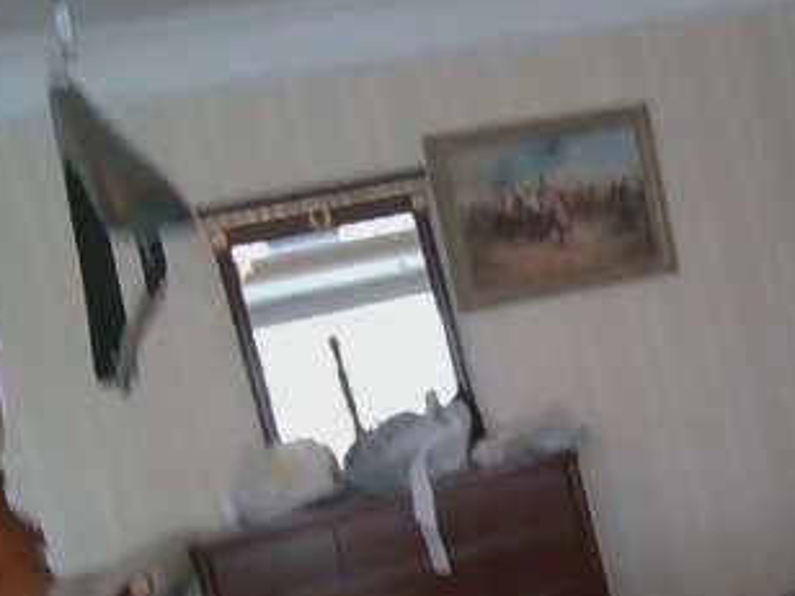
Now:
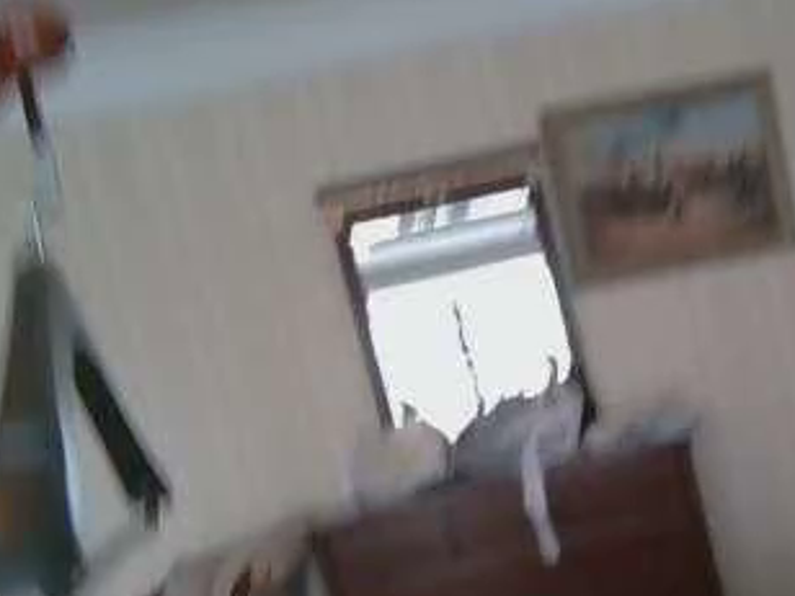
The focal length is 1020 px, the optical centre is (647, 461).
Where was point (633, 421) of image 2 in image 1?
[521, 436]
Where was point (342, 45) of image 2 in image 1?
[224, 67]
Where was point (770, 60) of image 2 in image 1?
[647, 95]
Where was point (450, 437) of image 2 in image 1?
[336, 452]
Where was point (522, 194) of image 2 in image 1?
[408, 218]
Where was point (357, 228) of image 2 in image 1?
[240, 247]
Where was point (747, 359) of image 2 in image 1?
[629, 380]
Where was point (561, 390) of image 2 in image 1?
[449, 408]
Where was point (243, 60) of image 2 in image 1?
[121, 78]
